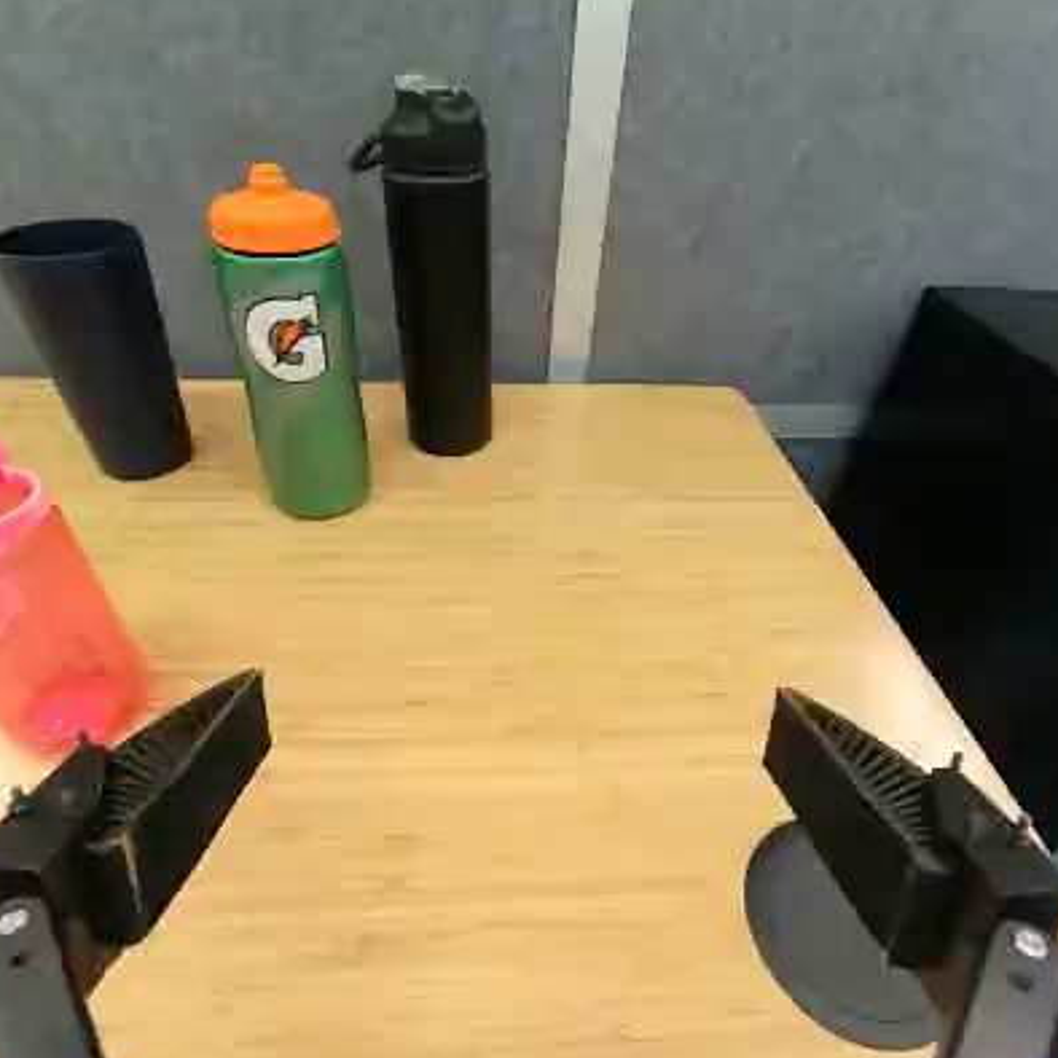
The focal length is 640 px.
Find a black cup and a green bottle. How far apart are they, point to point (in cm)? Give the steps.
Black cup: pixel (95, 339), depth ≈ 42.2 cm
Green bottle: pixel (312, 430), depth ≈ 42.4 cm
Offset across the image ≈ 15.6 cm
Depth offset = 42.4 − 42.2 = 0.2 cm
Total distance = √(offset across the image² + depth offset²) = √(15.6² + 0.2²) = 15.6 cm
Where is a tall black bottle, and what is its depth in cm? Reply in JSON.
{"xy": [439, 283], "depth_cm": 44.9}
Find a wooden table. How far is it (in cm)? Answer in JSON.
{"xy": [492, 957], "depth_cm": 26.1}
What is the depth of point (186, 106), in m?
0.504
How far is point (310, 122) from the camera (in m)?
0.517
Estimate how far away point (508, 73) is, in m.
0.504
